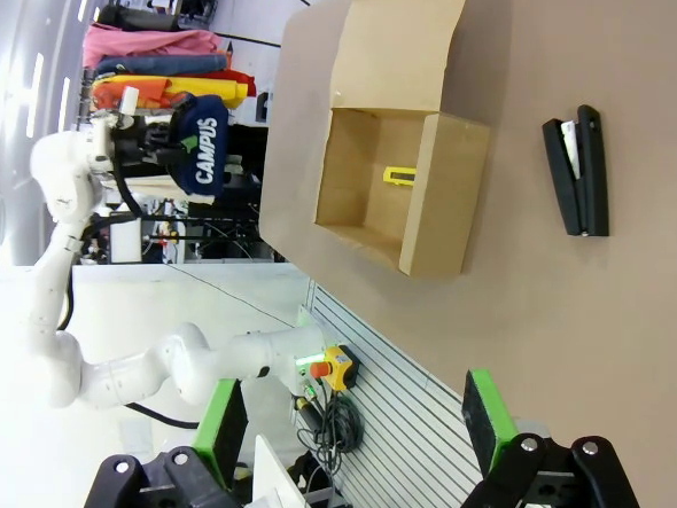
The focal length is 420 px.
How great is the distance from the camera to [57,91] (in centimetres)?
470.4

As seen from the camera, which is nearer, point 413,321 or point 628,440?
point 628,440

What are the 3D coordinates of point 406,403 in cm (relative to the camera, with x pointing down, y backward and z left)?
(29.9, -79.3, -13.6)

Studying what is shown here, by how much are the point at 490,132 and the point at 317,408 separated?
2.861 feet

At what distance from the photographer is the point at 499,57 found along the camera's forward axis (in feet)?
1.398

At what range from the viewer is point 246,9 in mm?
4002

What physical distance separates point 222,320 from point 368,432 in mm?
1276

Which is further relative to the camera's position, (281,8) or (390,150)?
(281,8)

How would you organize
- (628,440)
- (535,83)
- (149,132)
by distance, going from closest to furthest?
(628,440), (535,83), (149,132)

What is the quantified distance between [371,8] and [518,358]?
0.491 metres

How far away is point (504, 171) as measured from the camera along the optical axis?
434mm

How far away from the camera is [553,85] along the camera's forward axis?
0.368m

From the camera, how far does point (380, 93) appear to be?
0.492 metres

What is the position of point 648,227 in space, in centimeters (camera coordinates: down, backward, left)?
(-2.4, -29.1, -26.8)

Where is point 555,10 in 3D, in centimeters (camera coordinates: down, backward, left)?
(-26.2, -35.0, -23.0)

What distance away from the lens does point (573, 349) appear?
0.359 m

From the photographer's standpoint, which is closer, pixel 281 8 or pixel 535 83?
pixel 535 83

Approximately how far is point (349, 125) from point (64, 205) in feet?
1.813

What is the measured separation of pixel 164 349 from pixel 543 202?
0.852 m

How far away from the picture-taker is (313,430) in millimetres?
1077

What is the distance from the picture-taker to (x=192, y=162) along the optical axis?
0.765 meters

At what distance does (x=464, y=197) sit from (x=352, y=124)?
0.789ft

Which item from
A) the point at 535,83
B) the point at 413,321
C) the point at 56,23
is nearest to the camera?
the point at 535,83
